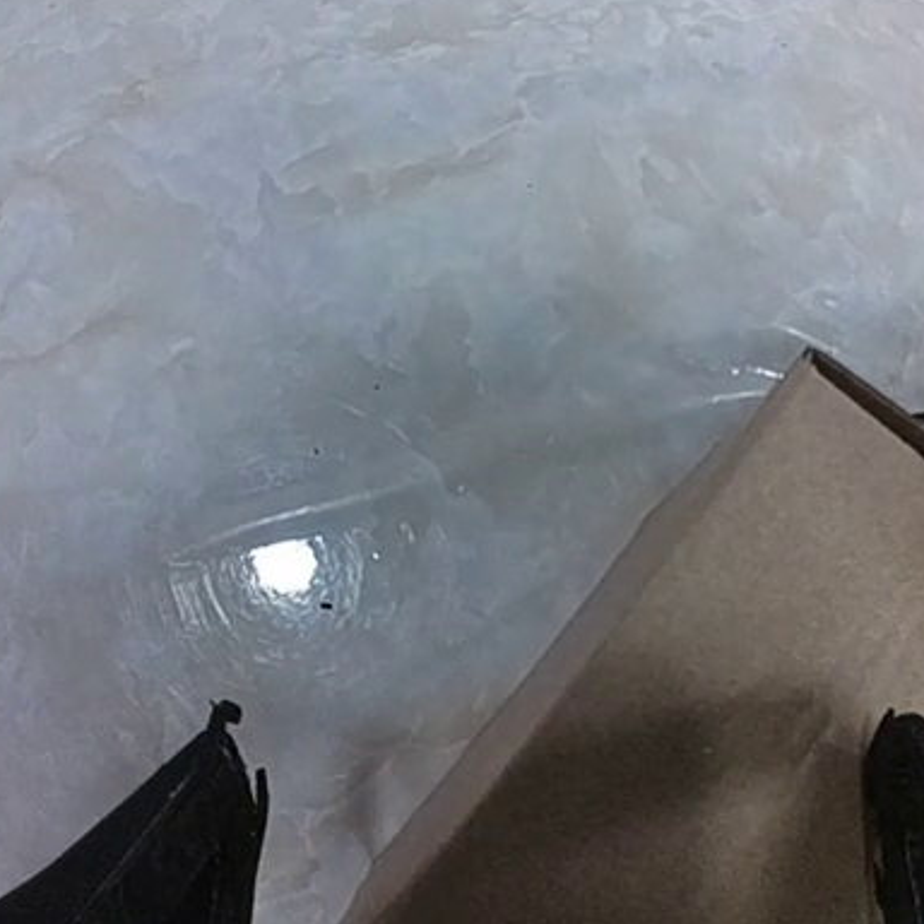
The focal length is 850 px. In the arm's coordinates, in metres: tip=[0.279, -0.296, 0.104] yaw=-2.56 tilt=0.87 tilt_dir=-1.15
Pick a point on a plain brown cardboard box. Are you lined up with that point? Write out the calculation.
Plain brown cardboard box: pixel (838, 573)
Spot straight below the gripper: (559, 773)
Gap right in the picture ~ 0.036 m
Gap up in the picture ~ 0.023 m
Picture right, in the arm's axes = (cos(yaw), sin(yaw)) = (cos(-2.56), sin(-2.56)) = (-0.836, -0.549)
Picture up, in the arm's axes = (-sin(yaw), cos(yaw)) = (0.549, -0.836)
Move = gap right * picture right + gap up * picture up = 0.036 * (-0.836, -0.549) + 0.023 * (0.549, -0.836) = (-0.017, -0.039) m
Goal = tip + move = (0.279, -0.296) + (-0.017, -0.039) = (0.262, -0.335) m
Distance to move = sqrt((-0.017)**2 + (-0.039)**2) = 0.043 m
Lined up (within 0.02 m)? 0.043 >= 0.02, so no
